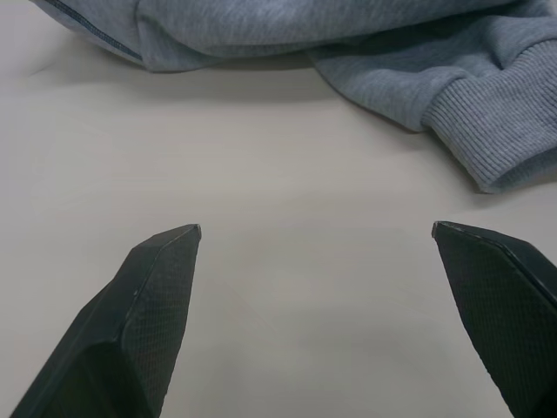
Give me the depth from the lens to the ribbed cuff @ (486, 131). 14.1 centimeters from the camera.
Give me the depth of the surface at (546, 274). 6.3 centimeters from the camera.
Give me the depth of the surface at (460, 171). 16.1 centimeters from the camera.
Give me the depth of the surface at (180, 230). 9.3 centimeters from the camera.
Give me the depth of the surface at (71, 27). 23.7 centimeters from the camera.
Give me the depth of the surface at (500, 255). 7.0 centimeters from the camera.
